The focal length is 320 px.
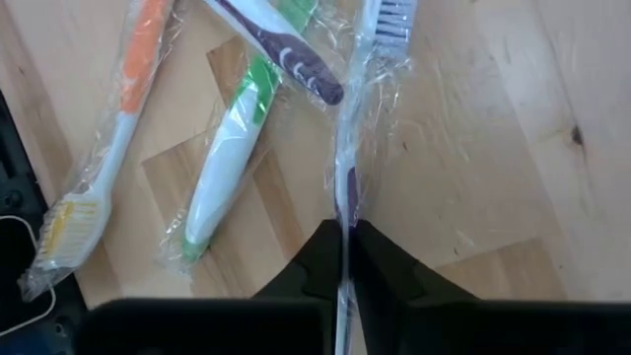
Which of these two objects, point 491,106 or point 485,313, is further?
point 491,106

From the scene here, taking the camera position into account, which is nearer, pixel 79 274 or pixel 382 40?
pixel 382 40

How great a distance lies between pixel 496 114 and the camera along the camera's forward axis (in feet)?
0.26

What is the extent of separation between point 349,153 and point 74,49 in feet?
0.29

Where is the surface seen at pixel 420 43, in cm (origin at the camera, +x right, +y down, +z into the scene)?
(2.6, -3.3, 7.9)

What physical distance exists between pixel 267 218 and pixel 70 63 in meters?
0.07

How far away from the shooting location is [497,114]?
78 millimetres

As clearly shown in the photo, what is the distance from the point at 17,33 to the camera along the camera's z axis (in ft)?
0.33

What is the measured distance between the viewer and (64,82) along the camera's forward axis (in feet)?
0.31

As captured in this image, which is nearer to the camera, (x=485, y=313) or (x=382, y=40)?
(x=485, y=313)

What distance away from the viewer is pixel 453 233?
0.269ft

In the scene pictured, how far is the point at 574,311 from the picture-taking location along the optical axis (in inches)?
1.38

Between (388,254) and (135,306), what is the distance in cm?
5.7

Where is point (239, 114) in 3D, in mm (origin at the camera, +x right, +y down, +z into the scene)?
(-20, -17, 85)

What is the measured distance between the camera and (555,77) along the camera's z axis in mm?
75

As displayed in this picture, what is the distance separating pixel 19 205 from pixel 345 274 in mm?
108

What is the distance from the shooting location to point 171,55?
89 mm

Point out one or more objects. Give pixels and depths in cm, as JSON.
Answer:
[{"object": "purple-accented brush", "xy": [348, 186], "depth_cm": 8.6}, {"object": "orange brush", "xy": [120, 142], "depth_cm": 9.3}, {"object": "green brush", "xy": [232, 148], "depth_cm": 8.6}]
